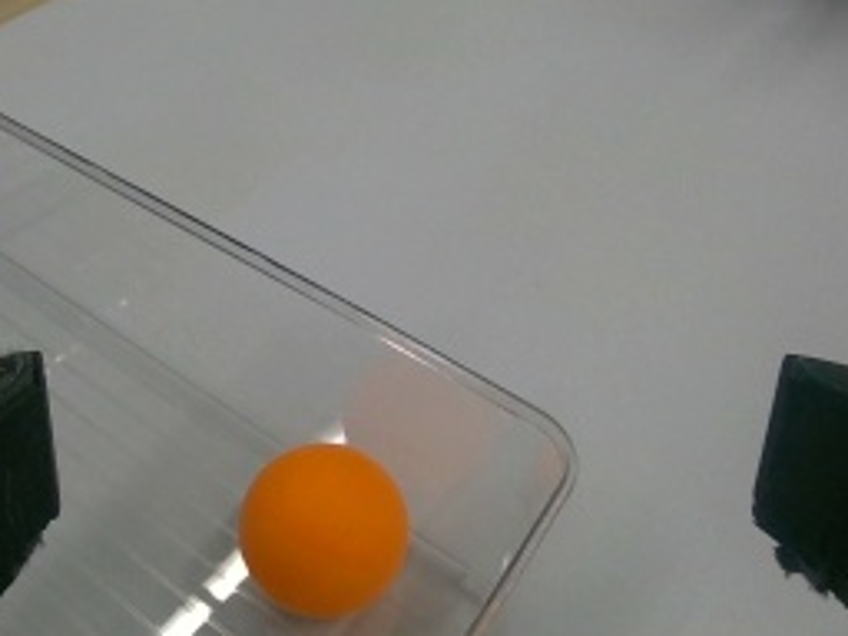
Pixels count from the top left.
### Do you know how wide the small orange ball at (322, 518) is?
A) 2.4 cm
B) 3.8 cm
B

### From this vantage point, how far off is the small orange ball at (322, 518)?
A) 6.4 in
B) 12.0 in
A

